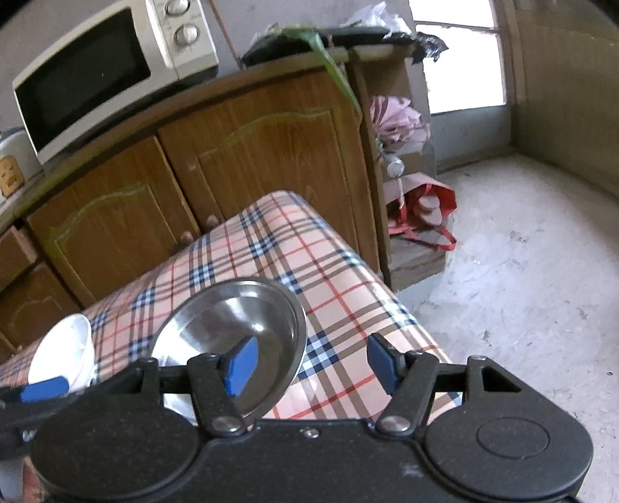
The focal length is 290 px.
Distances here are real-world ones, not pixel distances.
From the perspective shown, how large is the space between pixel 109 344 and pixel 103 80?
1.652 feet

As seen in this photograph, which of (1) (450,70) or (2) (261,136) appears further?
(1) (450,70)

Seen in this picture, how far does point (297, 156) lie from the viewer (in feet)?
1.741

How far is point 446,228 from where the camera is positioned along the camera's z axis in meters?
0.963

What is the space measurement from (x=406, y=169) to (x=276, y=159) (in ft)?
2.290

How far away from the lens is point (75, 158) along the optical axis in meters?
0.375

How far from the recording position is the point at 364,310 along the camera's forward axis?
0.278m

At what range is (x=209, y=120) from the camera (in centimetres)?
44.1

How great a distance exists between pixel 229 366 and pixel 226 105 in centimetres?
48.8

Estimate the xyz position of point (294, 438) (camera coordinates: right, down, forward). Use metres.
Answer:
(-0.003, 0.035, 0.054)

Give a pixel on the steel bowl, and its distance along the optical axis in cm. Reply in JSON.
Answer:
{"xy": [232, 313], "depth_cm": 28.4}

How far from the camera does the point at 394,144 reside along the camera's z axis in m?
0.702

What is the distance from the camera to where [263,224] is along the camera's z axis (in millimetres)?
455

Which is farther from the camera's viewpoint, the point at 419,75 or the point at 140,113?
the point at 419,75

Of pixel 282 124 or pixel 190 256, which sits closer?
pixel 190 256

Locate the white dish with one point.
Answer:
(62, 356)

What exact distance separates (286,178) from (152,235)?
0.295m

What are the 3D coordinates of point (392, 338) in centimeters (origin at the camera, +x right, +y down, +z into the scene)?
(7.3, 6.0, 24.6)

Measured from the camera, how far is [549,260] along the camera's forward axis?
77.8cm
